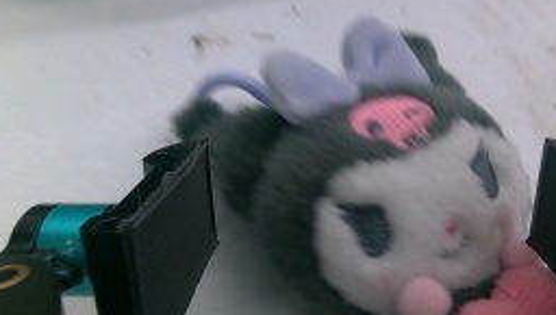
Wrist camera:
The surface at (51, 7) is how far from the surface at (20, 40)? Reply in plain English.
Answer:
Best guess: 0.018 metres.
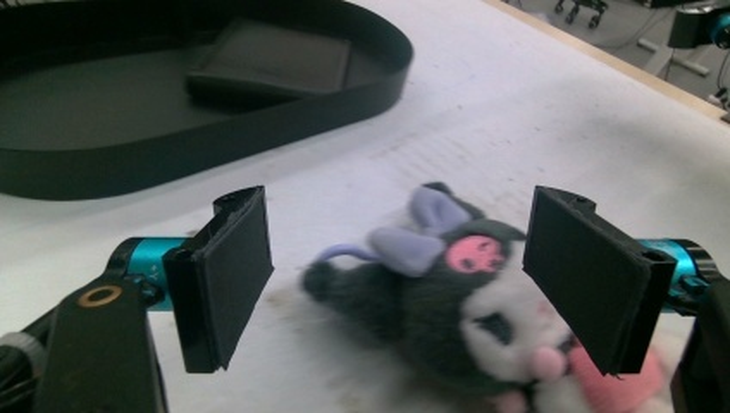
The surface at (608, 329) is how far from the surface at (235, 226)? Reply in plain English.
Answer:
Best guess: 0.080 metres.
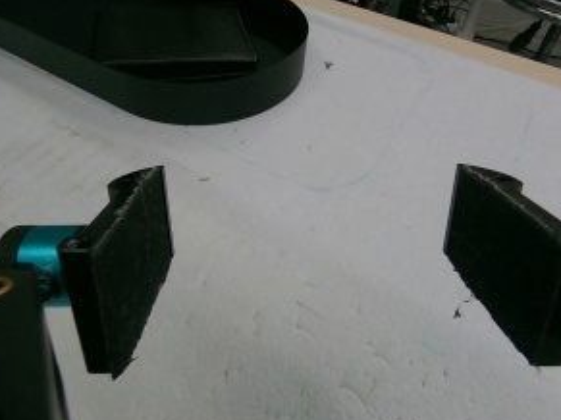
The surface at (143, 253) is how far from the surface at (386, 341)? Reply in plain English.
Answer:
Best guess: 0.119 metres.
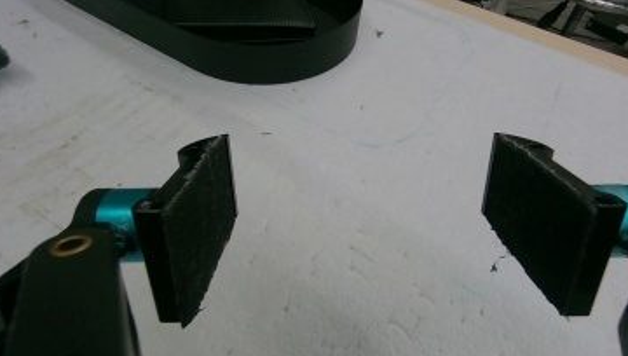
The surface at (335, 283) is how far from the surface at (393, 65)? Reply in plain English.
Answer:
Best guess: 0.182 metres.
